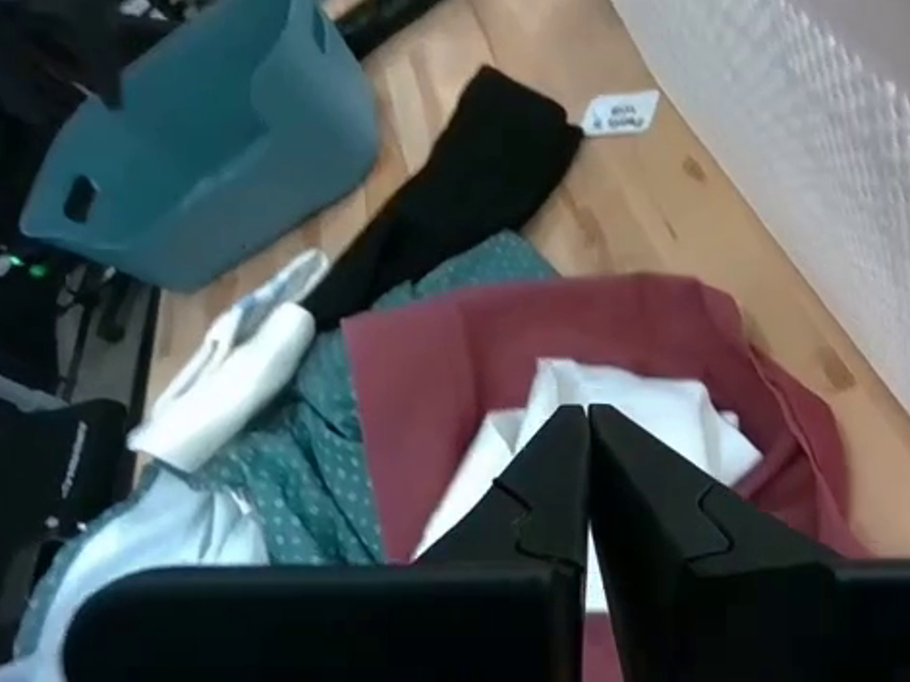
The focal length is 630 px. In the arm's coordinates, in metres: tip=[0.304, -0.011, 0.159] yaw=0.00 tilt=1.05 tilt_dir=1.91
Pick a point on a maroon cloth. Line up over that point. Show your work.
Maroon cloth: pixel (445, 354)
Going straight down, the gripper lands at: (796, 606)
Offset right in the image: about -0.101 m
Offset up in the image: about 0.092 m
Image right, in the arm's axes = (cos(yaw), sin(yaw)) = (cos(0.00), sin(0.00)) = (1.000, 0.000)
Image up, in the arm's axes = (-sin(yaw), cos(yaw)) = (0.000, 1.000)
Move = offset right * image right + offset up * image up = -0.101 * (1.000, 0.000) + 0.092 * (0.000, 1.000) = (-0.101, 0.092) m
New position = tip + move = (0.304, -0.011) + (-0.101, 0.092) = (0.203, 0.081) m
Length of the move = sqrt((-0.101)^2 + 0.092^2) = 0.137 m
Lined up already (within 0.02 m)? 0.137 >= 0.02, so no
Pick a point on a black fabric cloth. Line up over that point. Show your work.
Black fabric cloth: pixel (491, 172)
Going straight down, the gripper lands at: (796, 606)
Offset right in the image: about -0.122 m
Offset up in the image: about 0.263 m
Image right, in the arm's axes = (cos(yaw), sin(yaw)) = (cos(0.00), sin(0.00)) = (1.000, 0.000)
Image up, in the arm's axes = (-sin(yaw), cos(yaw)) = (0.000, 1.000)
Move = offset right * image right + offset up * image up = -0.122 * (1.000, 0.000) + 0.263 * (0.000, 1.000) = (-0.122, 0.263) m
New position = tip + move = (0.304, -0.011) + (-0.122, 0.263) = (0.182, 0.252) m
Length of the move = sqrt((-0.122)^2 + 0.263^2) = 0.290 m
Lined up already (within 0.02 m)? 0.290 >= 0.02, so no
